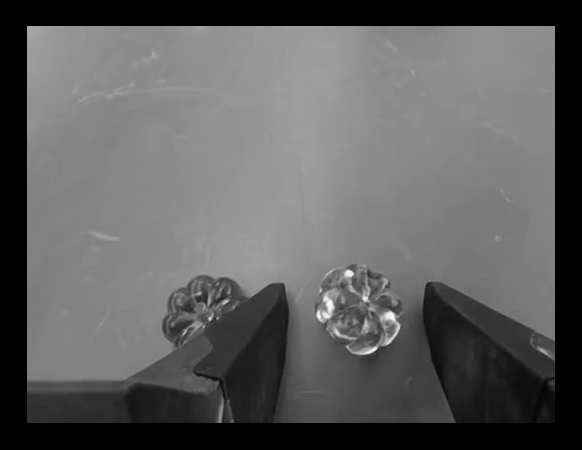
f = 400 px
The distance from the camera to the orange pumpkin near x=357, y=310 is 98 mm.
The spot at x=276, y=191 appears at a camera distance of 117 mm.
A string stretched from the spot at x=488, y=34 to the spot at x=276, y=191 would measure 107 mm.
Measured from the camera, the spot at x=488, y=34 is 148 mm away.
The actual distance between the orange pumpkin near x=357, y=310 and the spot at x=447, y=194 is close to 47 mm.
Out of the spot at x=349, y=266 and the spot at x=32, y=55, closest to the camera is the spot at x=349, y=266.
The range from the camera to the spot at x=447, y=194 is 116 mm.
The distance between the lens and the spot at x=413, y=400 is 98 mm.
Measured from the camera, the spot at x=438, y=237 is 110 mm away.
